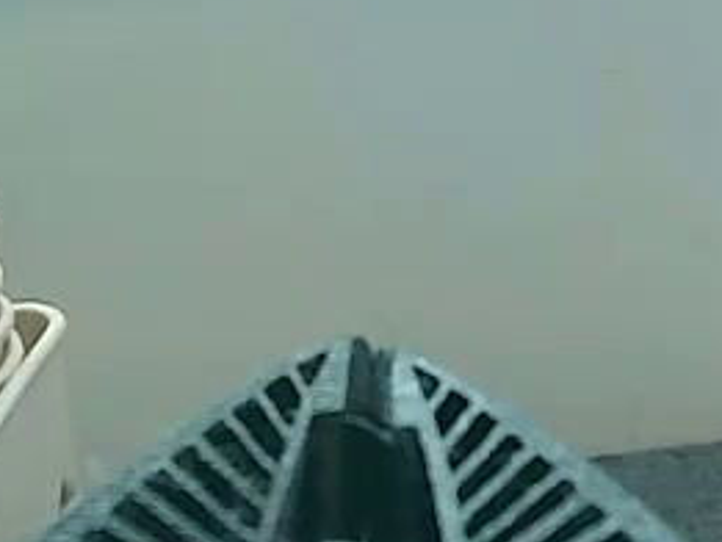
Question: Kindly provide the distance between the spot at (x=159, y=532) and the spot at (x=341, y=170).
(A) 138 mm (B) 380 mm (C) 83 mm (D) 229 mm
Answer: B

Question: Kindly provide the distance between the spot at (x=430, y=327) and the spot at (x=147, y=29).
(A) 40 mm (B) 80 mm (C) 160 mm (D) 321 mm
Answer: C

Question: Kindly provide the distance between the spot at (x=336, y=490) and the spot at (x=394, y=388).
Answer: 12 mm

